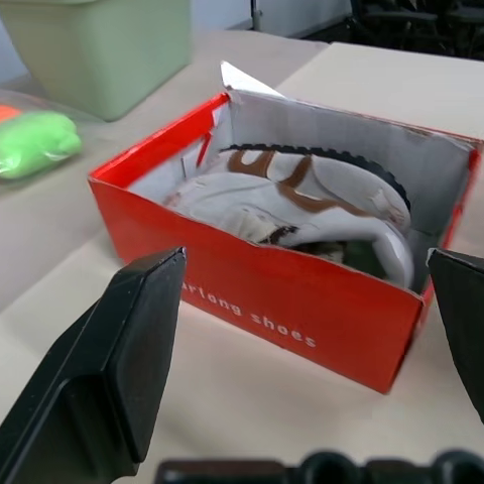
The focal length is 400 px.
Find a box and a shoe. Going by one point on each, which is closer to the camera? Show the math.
Box: at (341, 318), depth ≈ 17.3 cm
Shoe: at (260, 211), depth ≈ 21.1 cm
Comparison: 17.3 < 21.1
Closer to the camera: box
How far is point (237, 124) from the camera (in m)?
0.297
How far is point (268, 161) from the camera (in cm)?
25.1
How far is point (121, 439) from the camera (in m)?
0.066
